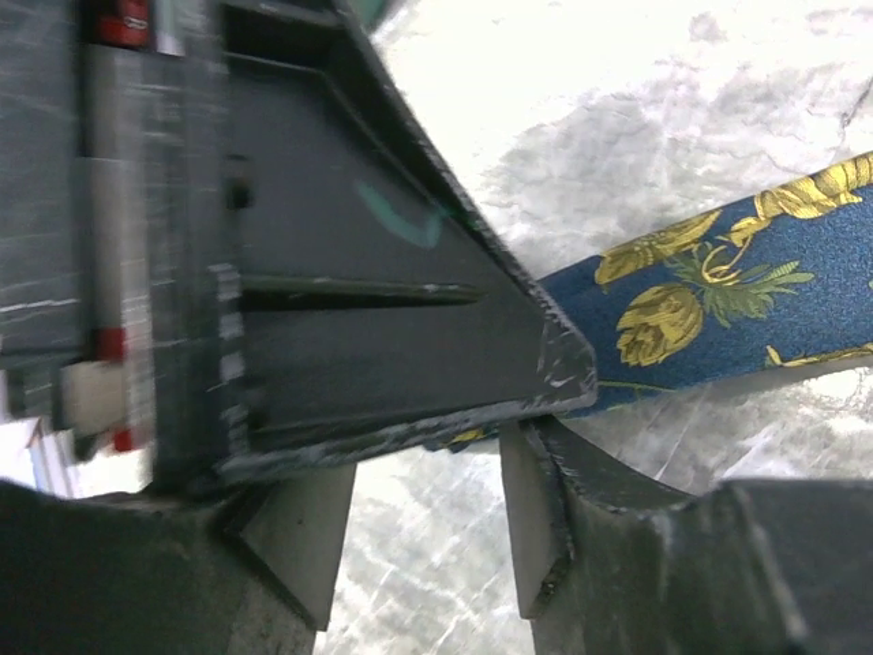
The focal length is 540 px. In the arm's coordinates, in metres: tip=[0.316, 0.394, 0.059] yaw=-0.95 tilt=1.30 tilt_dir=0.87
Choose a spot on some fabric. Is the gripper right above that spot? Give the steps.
Fabric: at (753, 285)
Going straight down, the gripper lands at: (517, 411)
Gap right in the image ≈ 0.078 m
Gap up in the image ≈ 0.019 m
Image right, in the arm's axes = (cos(yaw), sin(yaw)) = (cos(-0.95), sin(-0.95)) = (0.582, -0.813)
Image up, in the arm's axes = (-sin(yaw), cos(yaw)) = (0.813, 0.582)
Move = gap right × image right + gap up × image up = 0.078 × (0.582, -0.813) + 0.019 × (0.813, 0.582) = (0.061, -0.052) m
Goal = tip + move = (0.316, 0.394) + (0.061, -0.052) = (0.377, 0.342) m
Distance to move = √(0.061² + (-0.052)²) = 0.080 m
Lined up (within 0.02 m)? 0.080 ≥ 0.02, so no
